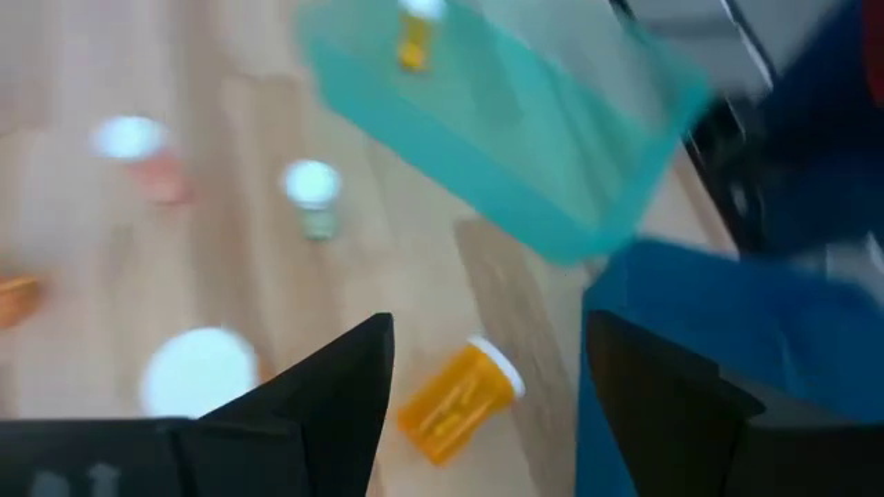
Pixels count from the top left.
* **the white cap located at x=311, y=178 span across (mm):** 31
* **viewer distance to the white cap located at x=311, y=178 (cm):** 25.1
